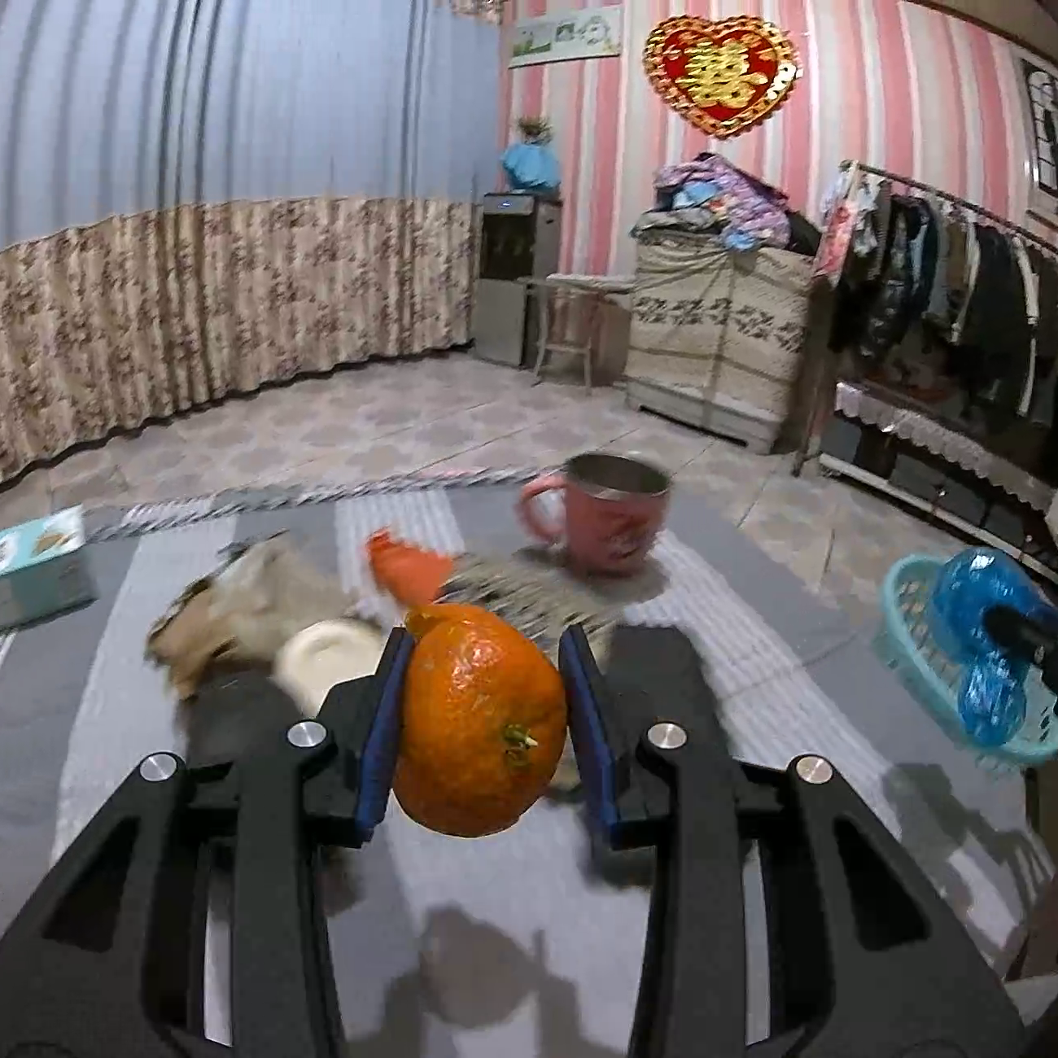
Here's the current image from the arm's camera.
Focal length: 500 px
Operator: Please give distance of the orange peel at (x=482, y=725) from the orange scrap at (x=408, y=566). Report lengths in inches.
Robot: 9.7 in.
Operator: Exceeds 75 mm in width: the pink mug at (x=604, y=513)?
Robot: Yes.
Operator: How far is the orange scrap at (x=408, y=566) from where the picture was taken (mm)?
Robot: 329 mm.
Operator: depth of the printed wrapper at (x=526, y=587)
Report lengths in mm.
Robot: 277 mm.
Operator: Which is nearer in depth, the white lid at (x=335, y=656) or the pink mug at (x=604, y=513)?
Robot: The white lid.
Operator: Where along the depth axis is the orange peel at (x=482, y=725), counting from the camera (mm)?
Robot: 89 mm.
